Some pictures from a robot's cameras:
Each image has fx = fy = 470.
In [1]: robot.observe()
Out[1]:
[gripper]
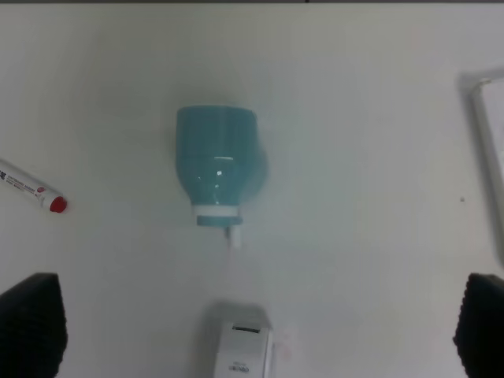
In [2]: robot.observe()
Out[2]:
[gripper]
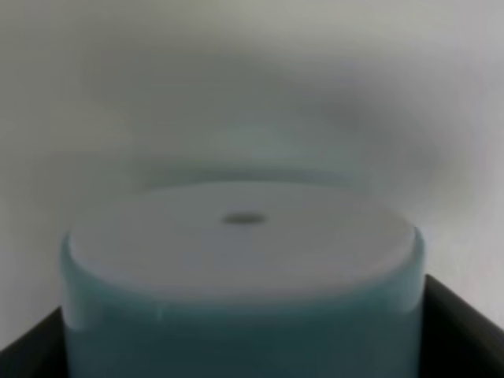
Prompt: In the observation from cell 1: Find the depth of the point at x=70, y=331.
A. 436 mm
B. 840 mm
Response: A. 436 mm

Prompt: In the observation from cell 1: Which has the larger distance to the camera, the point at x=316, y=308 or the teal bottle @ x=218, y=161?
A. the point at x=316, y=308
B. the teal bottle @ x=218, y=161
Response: A. the point at x=316, y=308

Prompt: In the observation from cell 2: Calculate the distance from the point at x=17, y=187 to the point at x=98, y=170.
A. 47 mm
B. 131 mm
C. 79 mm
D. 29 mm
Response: D. 29 mm

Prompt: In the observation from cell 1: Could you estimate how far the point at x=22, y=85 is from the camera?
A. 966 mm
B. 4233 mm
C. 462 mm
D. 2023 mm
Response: C. 462 mm

